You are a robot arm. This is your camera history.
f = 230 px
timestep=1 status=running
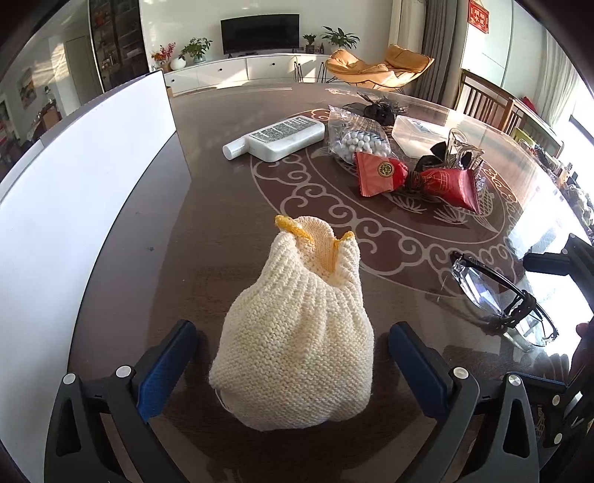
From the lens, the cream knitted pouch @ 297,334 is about 8.0 cm away.
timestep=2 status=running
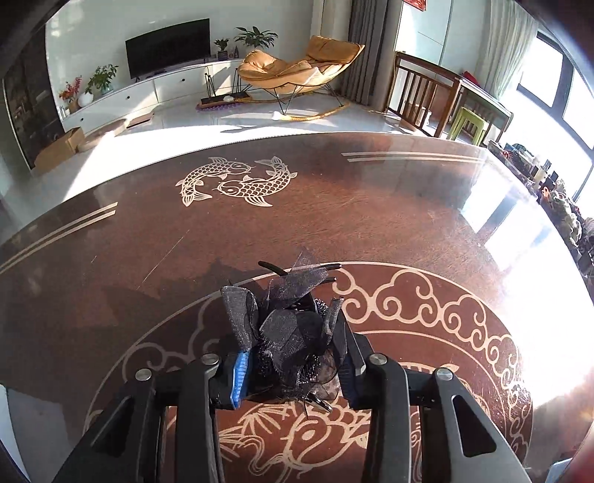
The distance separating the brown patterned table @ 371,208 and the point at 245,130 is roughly 144.9 cm.
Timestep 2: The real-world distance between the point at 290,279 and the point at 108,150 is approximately 214.3 cm.
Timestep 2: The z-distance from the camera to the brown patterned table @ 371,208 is 19.8 cm.
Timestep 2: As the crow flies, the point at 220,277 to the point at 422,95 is 216.1 cm.
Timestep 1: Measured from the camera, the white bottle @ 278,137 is 20.3 cm away.
